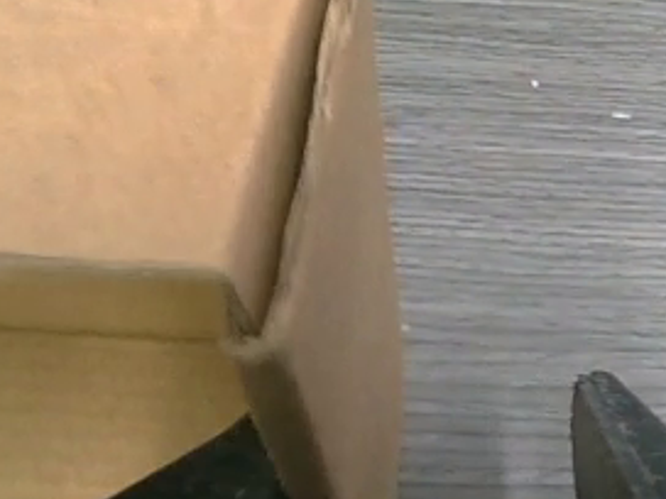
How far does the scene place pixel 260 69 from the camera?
8.8 cm

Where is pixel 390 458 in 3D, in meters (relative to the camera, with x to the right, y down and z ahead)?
(0.009, 0.034, 0.155)

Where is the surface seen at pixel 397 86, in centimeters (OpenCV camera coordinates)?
(1.5, -3.8, 22.3)

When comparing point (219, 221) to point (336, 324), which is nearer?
point (219, 221)

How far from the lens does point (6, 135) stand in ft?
0.293

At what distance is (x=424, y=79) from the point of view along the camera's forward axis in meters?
0.223

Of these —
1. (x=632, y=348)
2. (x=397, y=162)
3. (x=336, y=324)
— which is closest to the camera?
(x=336, y=324)

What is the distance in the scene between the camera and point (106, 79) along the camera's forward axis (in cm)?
9.0

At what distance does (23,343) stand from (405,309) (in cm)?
7.1

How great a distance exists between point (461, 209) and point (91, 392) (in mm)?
85

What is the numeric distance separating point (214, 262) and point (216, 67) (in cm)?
2.0

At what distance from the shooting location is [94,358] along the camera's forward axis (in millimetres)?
170

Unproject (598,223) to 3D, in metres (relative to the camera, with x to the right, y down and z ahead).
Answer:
(0.058, -0.006, 0.204)

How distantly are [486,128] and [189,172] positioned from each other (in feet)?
0.468

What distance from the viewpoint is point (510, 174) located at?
21.1 cm

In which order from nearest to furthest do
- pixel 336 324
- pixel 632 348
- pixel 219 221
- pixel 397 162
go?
pixel 219 221 < pixel 336 324 < pixel 632 348 < pixel 397 162

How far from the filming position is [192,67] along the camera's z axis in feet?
0.292

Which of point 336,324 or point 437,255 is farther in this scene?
point 437,255

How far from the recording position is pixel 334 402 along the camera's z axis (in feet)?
0.344

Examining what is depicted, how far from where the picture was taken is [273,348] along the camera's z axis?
0.083 metres

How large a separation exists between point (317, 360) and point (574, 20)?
164 millimetres
